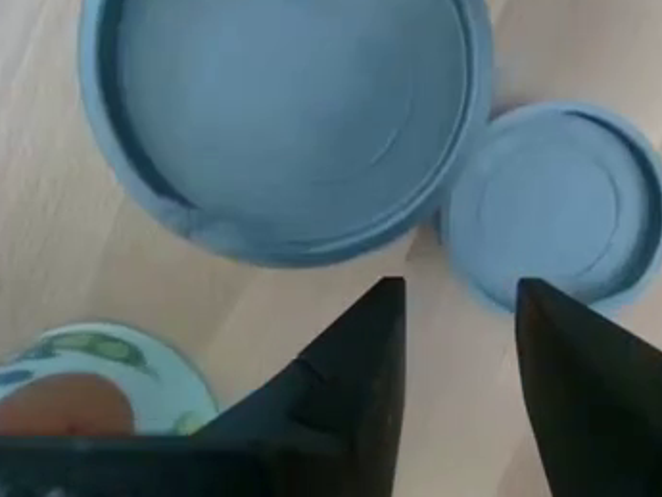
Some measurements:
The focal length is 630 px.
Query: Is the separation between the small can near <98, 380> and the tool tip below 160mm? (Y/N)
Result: Y
